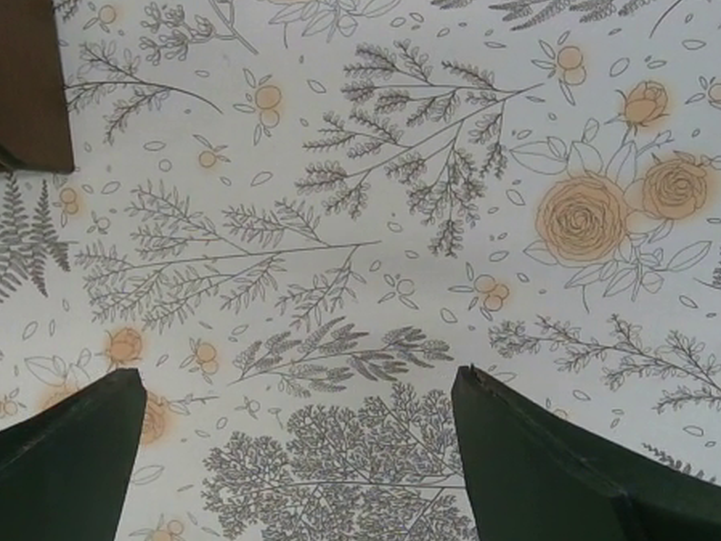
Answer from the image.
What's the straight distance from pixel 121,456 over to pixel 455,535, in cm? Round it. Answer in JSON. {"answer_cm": 23}
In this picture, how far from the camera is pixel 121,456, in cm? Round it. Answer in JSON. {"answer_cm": 13}
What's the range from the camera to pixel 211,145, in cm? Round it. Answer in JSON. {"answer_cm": 31}
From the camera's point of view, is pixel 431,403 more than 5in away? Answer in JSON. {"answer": true}
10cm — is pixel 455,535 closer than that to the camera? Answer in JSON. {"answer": false}
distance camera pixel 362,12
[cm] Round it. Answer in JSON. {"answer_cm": 30}
